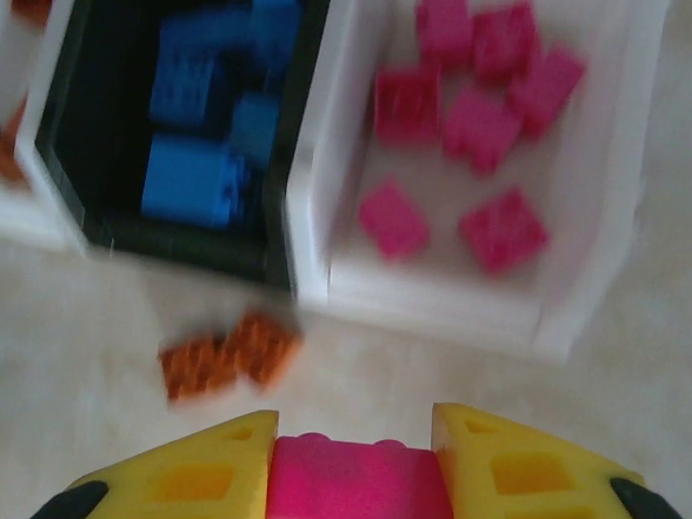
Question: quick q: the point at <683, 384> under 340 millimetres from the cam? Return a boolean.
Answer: true

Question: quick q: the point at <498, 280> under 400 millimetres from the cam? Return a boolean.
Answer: true

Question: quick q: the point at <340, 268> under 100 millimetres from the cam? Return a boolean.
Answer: false

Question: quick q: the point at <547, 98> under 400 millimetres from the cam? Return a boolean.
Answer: true

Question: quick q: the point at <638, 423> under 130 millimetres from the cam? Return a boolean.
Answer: false

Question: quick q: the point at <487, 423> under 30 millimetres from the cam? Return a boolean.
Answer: false

